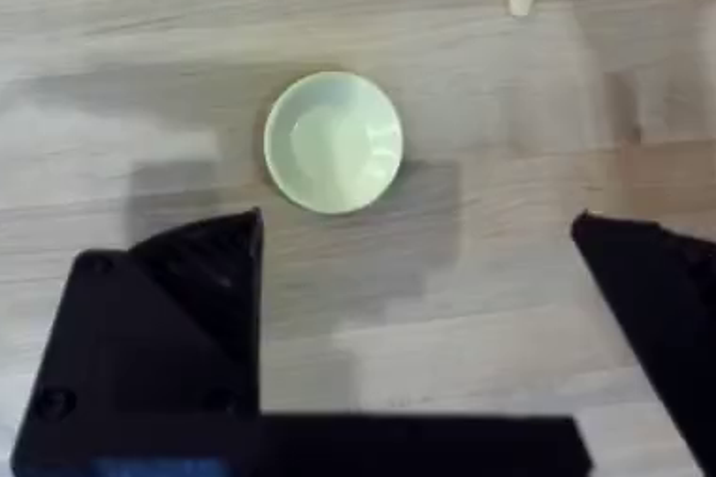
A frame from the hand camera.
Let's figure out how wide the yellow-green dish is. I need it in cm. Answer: 8 cm
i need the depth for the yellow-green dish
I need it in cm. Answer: 39 cm
